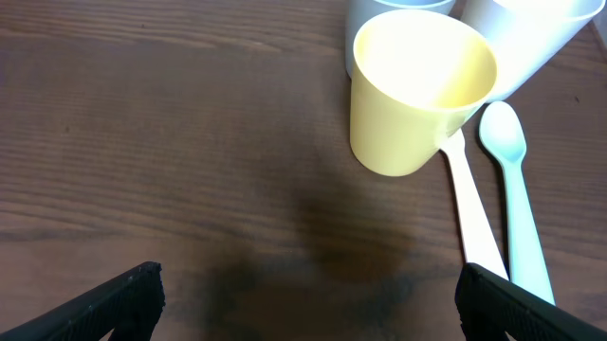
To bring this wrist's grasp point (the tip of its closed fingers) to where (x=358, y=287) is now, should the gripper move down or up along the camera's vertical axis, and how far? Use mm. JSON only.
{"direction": "down", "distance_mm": 34}

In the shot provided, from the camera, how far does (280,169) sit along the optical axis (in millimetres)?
219

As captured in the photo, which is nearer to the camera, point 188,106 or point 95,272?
point 95,272

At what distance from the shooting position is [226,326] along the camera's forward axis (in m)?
0.168

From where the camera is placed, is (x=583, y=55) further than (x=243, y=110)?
Yes

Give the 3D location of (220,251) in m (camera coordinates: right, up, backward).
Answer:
(-0.052, -0.049, -0.189)

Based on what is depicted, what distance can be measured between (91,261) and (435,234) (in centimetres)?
21.4

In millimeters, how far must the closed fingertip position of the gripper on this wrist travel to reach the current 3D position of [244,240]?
105

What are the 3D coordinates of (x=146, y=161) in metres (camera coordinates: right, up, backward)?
(-0.114, 0.007, -0.220)

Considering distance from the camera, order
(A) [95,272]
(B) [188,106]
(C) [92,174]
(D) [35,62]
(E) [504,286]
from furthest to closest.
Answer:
(D) [35,62]
(B) [188,106]
(C) [92,174]
(A) [95,272]
(E) [504,286]

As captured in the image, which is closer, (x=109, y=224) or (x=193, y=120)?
(x=109, y=224)

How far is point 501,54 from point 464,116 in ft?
0.312

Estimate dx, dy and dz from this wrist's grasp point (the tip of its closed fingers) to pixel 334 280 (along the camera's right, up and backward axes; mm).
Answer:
(18, -31, -86)

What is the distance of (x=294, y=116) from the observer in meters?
0.244

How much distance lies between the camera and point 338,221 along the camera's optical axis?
0.200 metres

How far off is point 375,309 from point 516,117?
0.603ft

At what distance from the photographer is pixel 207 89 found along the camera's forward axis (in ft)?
0.842

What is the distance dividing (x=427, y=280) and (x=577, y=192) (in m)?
0.133

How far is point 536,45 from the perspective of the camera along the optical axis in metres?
0.196

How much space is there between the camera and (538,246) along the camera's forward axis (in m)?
0.189

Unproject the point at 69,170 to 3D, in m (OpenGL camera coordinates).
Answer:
(-0.166, 0.000, -0.215)

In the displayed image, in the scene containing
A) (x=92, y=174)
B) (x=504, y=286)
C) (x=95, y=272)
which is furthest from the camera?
(x=92, y=174)

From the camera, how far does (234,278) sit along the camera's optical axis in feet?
0.595

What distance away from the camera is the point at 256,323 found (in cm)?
16.9

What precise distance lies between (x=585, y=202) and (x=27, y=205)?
377 millimetres

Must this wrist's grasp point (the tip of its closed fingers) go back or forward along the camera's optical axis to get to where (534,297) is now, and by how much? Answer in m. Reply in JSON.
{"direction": "back", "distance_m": 0.025}

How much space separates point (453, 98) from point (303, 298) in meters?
0.151
